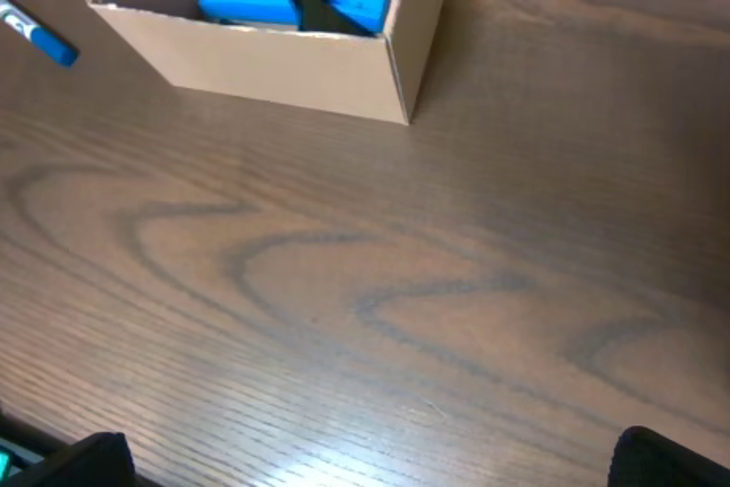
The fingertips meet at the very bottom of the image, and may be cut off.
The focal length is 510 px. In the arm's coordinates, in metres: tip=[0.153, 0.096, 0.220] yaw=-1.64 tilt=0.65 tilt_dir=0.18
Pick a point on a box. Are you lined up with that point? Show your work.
Box: at (327, 71)
Going straight down, the gripper lands at: (434, 409)
Offset right in the picture ≈ -0.057 m
Offset up in the picture ≈ 0.199 m
Picture right, in the arm's axes = (cos(yaw), sin(yaw)) = (cos(-1.64), sin(-1.64)) = (-0.069, -0.998)
Picture up, in the arm's axes = (-sin(yaw), cos(yaw)) = (0.998, -0.069)
Move = offset right * picture right + offset up * picture up = -0.057 * (-0.069, -0.998) + 0.199 * (0.998, -0.069) = (0.203, 0.043) m
Target = tip + move = (0.153, 0.096) + (0.203, 0.043) = (0.356, 0.139) m
Length of the move = sqrt(0.203^2 + 0.043^2) = 0.208 m
Lined up (within 0.02 m)? 0.208 >= 0.02, so no
